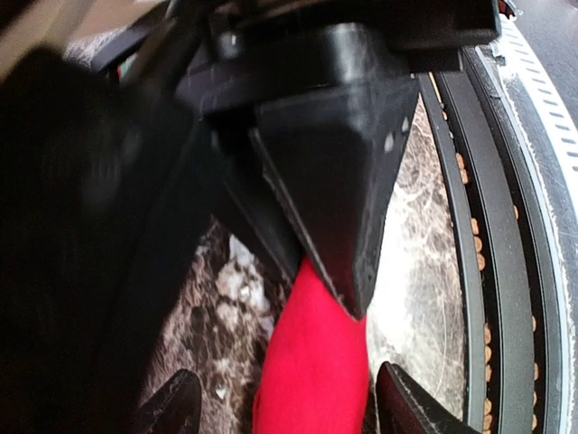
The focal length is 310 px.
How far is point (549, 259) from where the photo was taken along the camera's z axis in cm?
11.5

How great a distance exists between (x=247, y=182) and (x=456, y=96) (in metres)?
0.153

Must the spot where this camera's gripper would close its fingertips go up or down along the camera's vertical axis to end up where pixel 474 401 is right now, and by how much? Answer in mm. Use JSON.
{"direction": "down", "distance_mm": 25}

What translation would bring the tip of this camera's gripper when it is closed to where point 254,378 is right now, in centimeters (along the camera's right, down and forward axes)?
(-1.3, 0.9, 1.7)

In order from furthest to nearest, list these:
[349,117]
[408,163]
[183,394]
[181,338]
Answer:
[408,163], [181,338], [183,394], [349,117]

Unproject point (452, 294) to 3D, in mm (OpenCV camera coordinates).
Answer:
(72, 32, 115)

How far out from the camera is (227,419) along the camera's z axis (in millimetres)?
101

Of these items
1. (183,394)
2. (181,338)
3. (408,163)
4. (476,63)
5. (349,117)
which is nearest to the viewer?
(349,117)

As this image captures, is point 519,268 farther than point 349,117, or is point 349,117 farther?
point 519,268

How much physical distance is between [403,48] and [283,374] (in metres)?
0.087

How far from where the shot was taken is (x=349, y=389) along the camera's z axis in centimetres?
7.8

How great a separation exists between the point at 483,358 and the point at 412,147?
104 mm

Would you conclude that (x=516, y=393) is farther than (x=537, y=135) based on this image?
No

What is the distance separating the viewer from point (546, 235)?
0.120m

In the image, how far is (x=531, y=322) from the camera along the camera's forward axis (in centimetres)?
10.5

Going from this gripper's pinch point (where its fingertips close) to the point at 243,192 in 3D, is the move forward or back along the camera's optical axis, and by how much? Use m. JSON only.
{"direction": "back", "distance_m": 0.019}

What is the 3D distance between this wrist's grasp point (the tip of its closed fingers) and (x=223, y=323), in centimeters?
3.7

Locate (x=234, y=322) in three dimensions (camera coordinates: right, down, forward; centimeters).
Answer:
(-1.8, 4.1, 11.6)

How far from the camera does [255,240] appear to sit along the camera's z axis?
8.3 centimetres

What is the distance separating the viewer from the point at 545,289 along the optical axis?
110 millimetres

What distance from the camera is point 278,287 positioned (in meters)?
0.120

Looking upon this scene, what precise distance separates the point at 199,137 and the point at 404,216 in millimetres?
119

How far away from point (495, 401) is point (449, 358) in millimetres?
35

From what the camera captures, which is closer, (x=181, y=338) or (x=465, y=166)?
(x=181, y=338)

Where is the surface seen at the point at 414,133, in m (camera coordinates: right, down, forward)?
(0.068, -0.043, 0.145)

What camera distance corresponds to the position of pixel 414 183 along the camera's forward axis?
13.5 cm

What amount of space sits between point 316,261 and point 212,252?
0.063m
